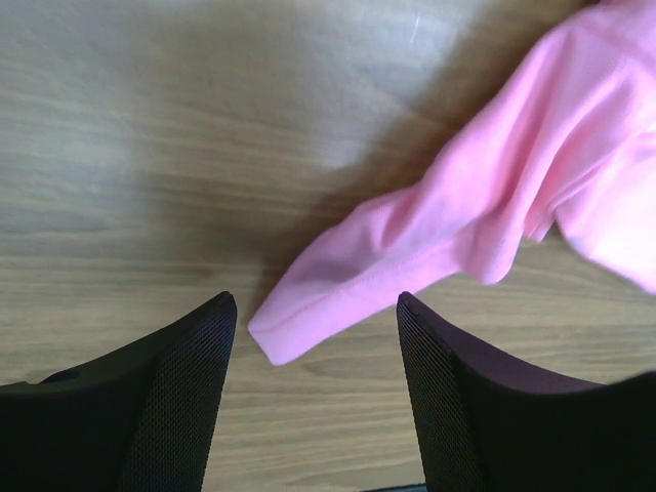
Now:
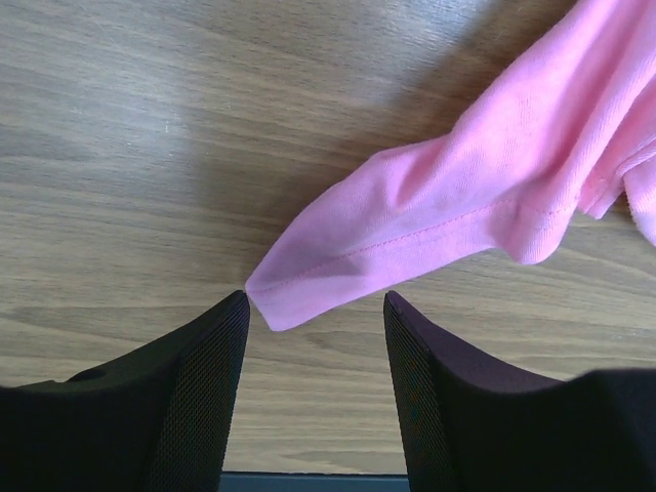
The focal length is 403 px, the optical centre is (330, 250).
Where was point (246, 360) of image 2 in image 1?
[248, 395]
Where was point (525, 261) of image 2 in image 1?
[486, 282]
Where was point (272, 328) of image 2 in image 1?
[273, 363]
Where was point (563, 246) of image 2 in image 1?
[514, 264]
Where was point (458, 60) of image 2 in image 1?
[417, 125]
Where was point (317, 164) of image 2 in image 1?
[306, 216]
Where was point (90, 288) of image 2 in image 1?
[102, 345]
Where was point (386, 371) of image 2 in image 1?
[380, 388]
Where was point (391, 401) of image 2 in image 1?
[383, 416]
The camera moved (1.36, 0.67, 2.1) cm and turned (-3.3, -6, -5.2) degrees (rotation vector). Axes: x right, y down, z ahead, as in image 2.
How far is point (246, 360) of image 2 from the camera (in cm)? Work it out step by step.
Same point in image 1: (248, 395)
Lens distortion: small
Corrected for the turn = (248, 395) rotated by (3.3, 6, 5.2) degrees = (281, 361)
Shift in x = 281 - 246 = 35 px
Pixels from centre = 281 - 330 = -49 px
Depth = (focal length * move right - pixels from centre * move ahead) / shift = (403 * 1.36 - (-49) * 2.1) / 35 = (548.08 - (-102.9)) / 35 = 650.98 / 35 = 18.6 cm
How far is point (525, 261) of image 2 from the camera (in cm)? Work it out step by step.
Same point in image 1: (486, 282)
Lens distortion: small
Corrected for the turn = (486, 282) rotated by (3.3, 6, 5.2) degrees = (533, 276)
Shift in y = 276 - 261 = 15 px
Pixels from centre = 276 - 250 = 26 px
Depth = (focal length * move down - pixels from centre * move ahead) / shift = (403 * 0.67 - 26 * 2.1) / 15 = (270.01 - 54.6) / 15 = 215.41 / 15 = 14.4 cm
